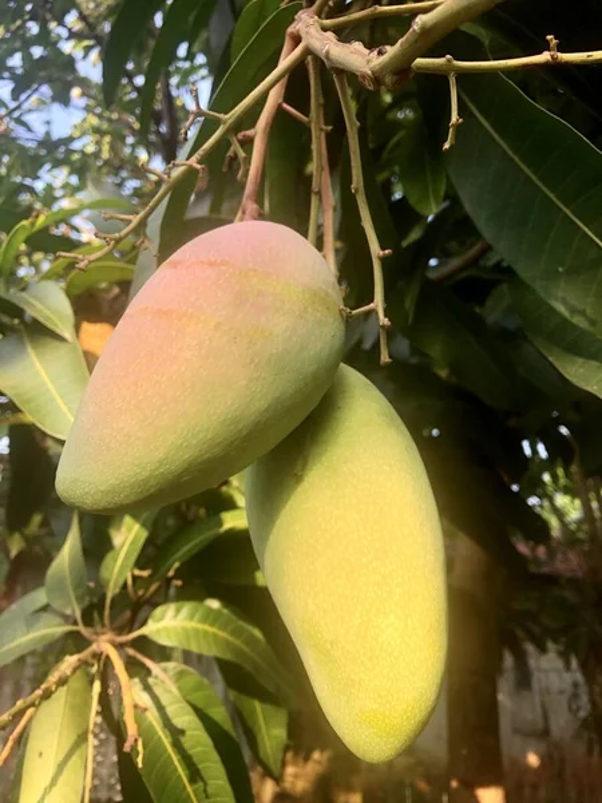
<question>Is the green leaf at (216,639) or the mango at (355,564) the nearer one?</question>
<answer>The mango, it seems.</answer>
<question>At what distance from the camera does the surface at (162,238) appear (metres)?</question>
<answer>It's 0.570 m away.</answer>
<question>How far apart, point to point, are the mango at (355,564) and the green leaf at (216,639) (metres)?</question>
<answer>approx 0.247 m</answer>
